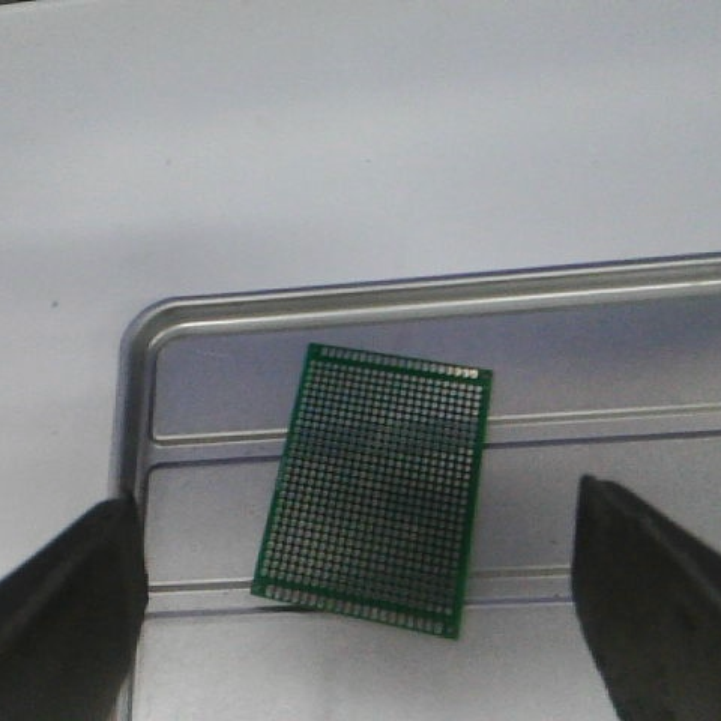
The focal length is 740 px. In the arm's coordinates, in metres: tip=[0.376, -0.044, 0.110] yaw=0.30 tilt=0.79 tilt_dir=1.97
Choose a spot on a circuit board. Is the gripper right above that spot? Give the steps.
Circuit board: pixel (379, 487)
Where the gripper would land: (400, 607)
Offset right in the picture ≈ -0.005 m
Offset up in the picture ≈ 0.035 m
Picture right, in the arm's axes = (cos(yaw), sin(yaw)) = (cos(0.30), sin(0.30)) = (0.955, 0.296)
Picture up, in the arm's axes = (-sin(yaw), cos(yaw)) = (-0.296, 0.955)
Move = offset right × picture right + offset up × picture up = -0.005 × (0.955, 0.296) + 0.035 × (-0.296, 0.955) = (-0.015, 0.032) m
New position = tip + move = (0.376, -0.044) + (-0.015, 0.032) = (0.361, -0.012) m
Length of the move = √((-0.015)² + 0.032²) = 0.035 m
Lined up (within 0.02 m)? 0.035 ≥ 0.02, so no
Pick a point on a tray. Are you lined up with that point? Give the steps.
Tray: pixel (170, 338)
Where the gripper would land: (400, 607)
Offset right in the picture ≈ -0.074 m
Offset up in the picture ≈ 0.088 m
Picture right, in the arm's axes = (cos(yaw), sin(yaw)) = (cos(0.30), sin(0.30)) = (0.955, 0.296)
Picture up, in the arm's axes = (-sin(yaw), cos(yaw)) = (-0.296, 0.955)
Move = offset right × picture right + offset up × picture up = -0.074 × (0.955, 0.296) + 0.088 × (-0.296, 0.955) = (-0.097, 0.062) m
New position = tip + move = (0.376, -0.044) + (-0.097, 0.062) = (0.279, 0.018) m
Length of the move = √((-0.097)² + 0.062²) = 0.115 m
Lined up (within 0.02 m)? 0.115 ≥ 0.02, so no
